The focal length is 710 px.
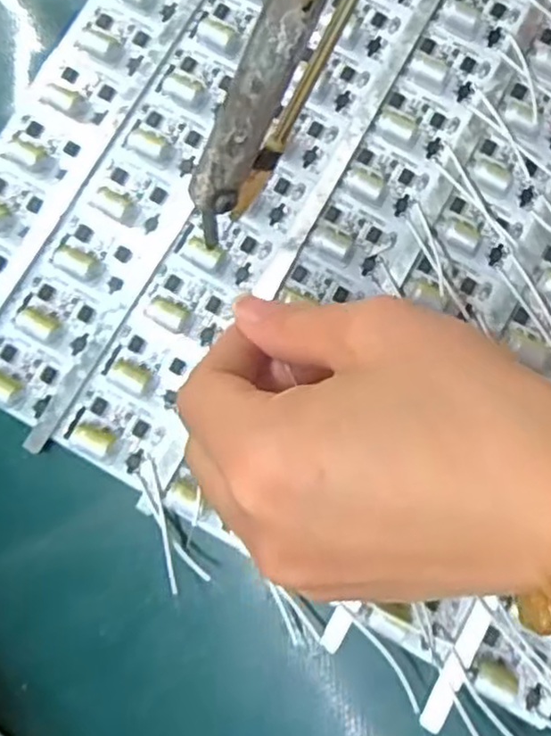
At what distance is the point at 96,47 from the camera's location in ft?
0.790

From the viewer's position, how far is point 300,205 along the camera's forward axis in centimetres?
23.4

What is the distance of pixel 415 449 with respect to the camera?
0.154 metres

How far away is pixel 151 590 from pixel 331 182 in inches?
5.51

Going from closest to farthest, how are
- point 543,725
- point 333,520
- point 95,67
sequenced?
point 333,520 < point 543,725 < point 95,67

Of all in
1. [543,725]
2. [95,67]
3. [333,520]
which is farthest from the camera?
[95,67]

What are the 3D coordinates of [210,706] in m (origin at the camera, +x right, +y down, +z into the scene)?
(-0.017, 0.099, 0.242)

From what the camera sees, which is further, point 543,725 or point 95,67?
point 95,67

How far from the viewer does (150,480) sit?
0.243 meters

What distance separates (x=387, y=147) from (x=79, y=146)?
107 millimetres

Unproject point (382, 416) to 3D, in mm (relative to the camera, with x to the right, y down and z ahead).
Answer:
(24, 10, 159)

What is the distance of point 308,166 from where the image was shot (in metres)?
0.234

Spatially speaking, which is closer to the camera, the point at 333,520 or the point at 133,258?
the point at 333,520

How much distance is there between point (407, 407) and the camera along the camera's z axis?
0.159 metres

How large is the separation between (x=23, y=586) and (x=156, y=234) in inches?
4.61

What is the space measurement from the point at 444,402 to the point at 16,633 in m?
0.164

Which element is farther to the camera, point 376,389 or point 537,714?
point 537,714

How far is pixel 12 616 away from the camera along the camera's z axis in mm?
252

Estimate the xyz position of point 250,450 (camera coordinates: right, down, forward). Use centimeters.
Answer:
(-0.4, 1.6, 16.1)

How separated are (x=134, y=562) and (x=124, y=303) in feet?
0.265

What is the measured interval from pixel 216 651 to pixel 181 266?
12.0 centimetres

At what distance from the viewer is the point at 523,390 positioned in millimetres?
156

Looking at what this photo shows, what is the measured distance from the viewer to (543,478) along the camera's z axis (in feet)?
0.493
